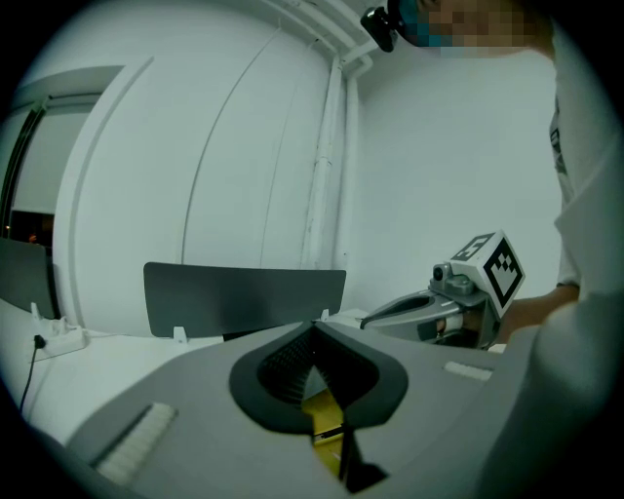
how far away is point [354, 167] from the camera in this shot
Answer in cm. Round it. 81
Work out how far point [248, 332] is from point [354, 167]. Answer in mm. 963
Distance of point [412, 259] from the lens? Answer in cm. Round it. 71
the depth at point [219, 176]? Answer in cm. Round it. 47
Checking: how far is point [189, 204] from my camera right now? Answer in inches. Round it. 16
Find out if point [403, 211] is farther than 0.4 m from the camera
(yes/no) yes
